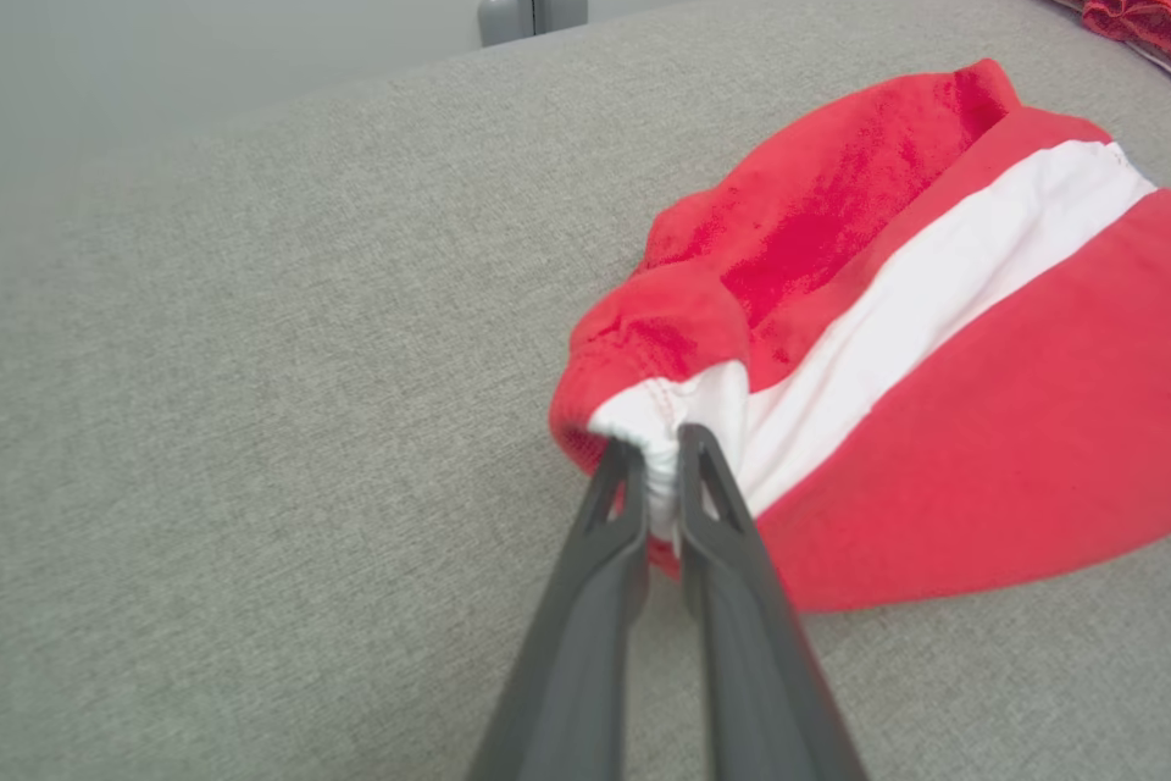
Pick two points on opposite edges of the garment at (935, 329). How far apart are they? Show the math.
True size ≈ 17.3 cm
Edge pixels: (793, 123), (1095, 561)
Size in pixels = √((1095 − 793)² + (561 − 123)²) = 532 px
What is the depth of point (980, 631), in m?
0.18
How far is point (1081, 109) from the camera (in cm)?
30.7
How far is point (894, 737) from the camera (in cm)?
16.0
